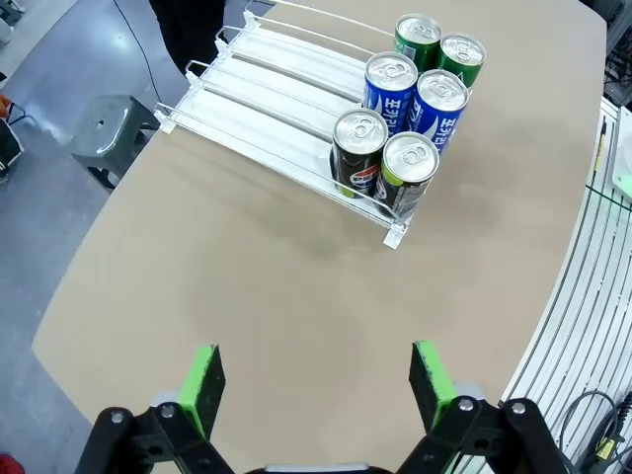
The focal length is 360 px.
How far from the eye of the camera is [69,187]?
149.9 cm

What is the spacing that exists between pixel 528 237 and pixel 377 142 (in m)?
0.25

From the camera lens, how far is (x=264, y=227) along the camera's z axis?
0.43 m

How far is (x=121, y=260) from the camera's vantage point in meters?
0.44

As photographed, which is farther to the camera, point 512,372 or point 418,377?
point 512,372

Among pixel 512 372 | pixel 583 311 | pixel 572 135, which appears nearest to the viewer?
pixel 512 372

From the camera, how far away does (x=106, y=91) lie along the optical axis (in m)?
1.65

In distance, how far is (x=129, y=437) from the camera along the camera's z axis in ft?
0.28

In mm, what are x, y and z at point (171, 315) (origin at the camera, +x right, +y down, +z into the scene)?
(-185, 97, 416)

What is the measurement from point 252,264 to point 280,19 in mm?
419

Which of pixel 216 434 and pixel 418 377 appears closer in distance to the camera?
pixel 418 377

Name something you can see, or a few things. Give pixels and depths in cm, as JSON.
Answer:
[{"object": "dispenser", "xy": [268, 89], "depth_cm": 48.1}, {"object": "grey stool", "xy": [104, 128], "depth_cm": 105.4}]

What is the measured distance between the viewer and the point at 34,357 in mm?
1275

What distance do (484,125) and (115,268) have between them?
55.7cm

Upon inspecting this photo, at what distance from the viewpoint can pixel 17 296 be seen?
136.3 centimetres

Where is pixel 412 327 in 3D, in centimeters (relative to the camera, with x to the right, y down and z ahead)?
(11.0, 10.3, 39.5)

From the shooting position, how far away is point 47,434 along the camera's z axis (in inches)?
46.18

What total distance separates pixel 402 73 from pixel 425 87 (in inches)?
1.05
